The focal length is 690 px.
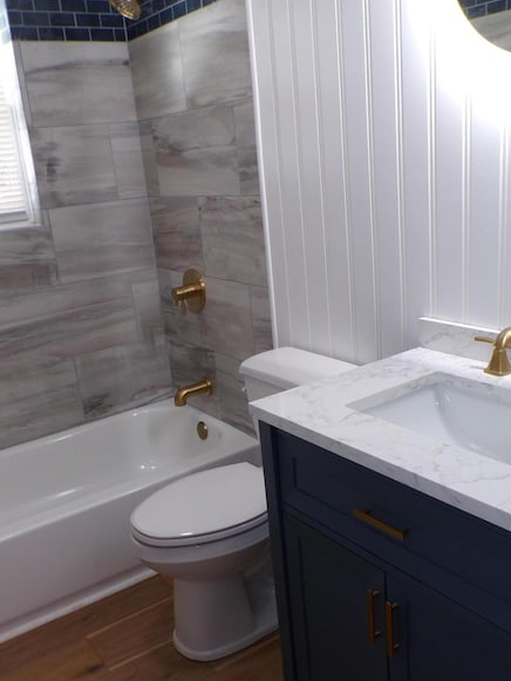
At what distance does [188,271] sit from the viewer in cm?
278

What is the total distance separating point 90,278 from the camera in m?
2.90

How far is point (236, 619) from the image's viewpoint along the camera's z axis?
2.04 meters

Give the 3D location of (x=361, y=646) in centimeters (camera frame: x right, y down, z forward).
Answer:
(22, 64, 141)

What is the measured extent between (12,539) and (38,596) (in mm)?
229

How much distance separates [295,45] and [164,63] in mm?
807

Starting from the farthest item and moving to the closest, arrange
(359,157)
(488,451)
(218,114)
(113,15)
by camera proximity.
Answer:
(113,15) > (218,114) > (359,157) > (488,451)

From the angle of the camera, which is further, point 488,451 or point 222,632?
point 222,632

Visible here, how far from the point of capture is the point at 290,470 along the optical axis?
4.91ft

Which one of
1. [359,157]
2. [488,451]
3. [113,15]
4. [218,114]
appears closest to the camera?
[488,451]

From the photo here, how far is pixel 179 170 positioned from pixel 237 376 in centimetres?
82

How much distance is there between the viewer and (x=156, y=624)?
7.22 feet

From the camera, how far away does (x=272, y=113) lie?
6.88 ft

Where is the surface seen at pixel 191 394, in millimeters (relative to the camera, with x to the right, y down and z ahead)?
(-247, 210, 2666)

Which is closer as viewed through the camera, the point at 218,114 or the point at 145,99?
the point at 218,114

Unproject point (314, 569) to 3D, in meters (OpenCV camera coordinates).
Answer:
(0.13, 0.50, 1.50)

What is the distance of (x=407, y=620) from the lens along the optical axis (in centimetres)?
127

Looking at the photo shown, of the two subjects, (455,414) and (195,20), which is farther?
(195,20)

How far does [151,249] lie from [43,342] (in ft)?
2.01

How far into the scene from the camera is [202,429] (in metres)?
2.76

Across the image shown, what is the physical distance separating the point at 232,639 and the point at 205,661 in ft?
0.33

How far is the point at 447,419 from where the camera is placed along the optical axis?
1553 millimetres

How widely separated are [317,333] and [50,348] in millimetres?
1237
